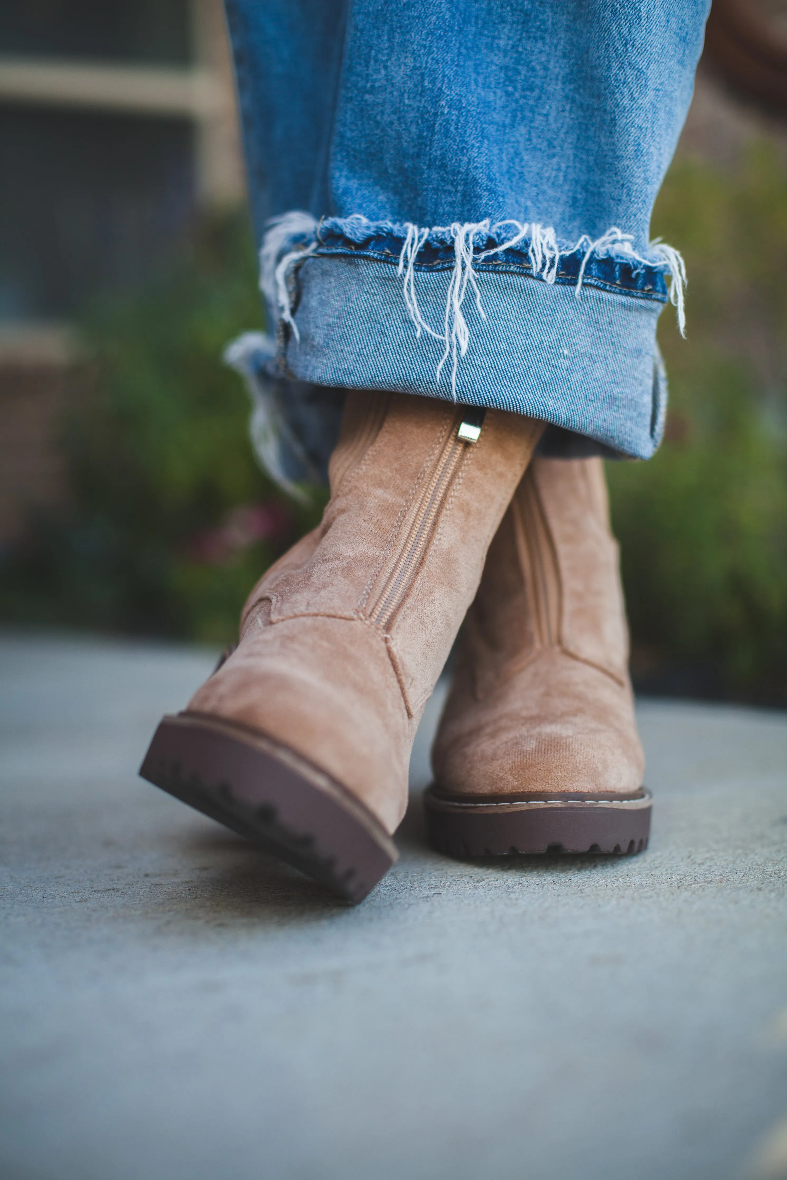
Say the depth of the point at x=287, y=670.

Approximately 0.458 metres

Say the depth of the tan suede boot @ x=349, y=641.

Approximately 0.483 metres

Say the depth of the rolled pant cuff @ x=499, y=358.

Approximately 0.503 metres

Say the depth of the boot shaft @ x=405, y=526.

Approximately 0.516 metres

